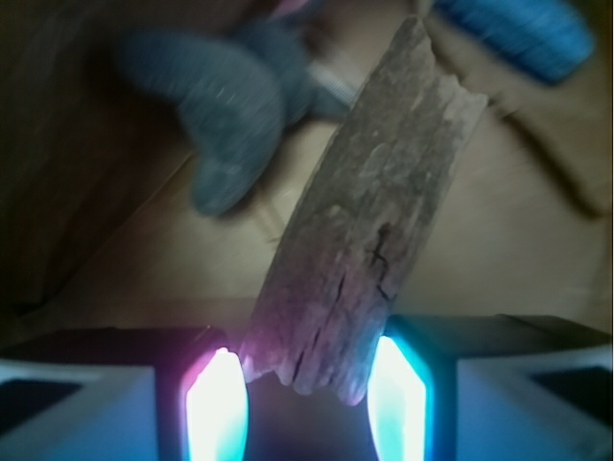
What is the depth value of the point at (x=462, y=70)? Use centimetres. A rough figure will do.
12
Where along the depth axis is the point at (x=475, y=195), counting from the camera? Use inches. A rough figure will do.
5
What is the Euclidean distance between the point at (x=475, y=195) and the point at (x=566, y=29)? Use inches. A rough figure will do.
3
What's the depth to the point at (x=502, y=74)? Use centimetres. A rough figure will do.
12
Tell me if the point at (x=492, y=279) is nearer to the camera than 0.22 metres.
Yes.
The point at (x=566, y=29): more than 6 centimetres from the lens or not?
Yes.
